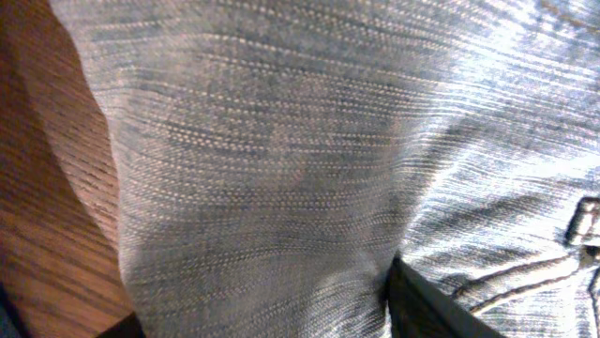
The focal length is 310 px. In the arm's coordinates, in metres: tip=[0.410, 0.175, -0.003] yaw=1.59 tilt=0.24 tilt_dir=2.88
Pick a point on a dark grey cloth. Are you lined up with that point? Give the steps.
Dark grey cloth: pixel (344, 130)
Where the gripper would land: (297, 277)
Offset right in the picture ~ 0.011 m
Offset up in the picture ~ 0.047 m
Picture right, in the arm's axes = (cos(yaw), sin(yaw)) = (cos(1.59), sin(1.59)) = (-0.019, 1.000)
Picture up, in the arm's axes = (-sin(yaw), cos(yaw)) = (-1.000, -0.019)
Move = offset right * picture right + offset up * picture up = 0.011 * (-0.019, 1.000) + 0.047 * (-1.000, -0.019) = (-0.047, 0.010) m
New position = tip + move = (0.410, 0.175) + (-0.047, 0.010) = (0.363, 0.185) m
Length of the move = sqrt((-0.047)**2 + 0.010**2) = 0.048 m
Lined up (within 0.02 m)? 0.048 >= 0.02, so no
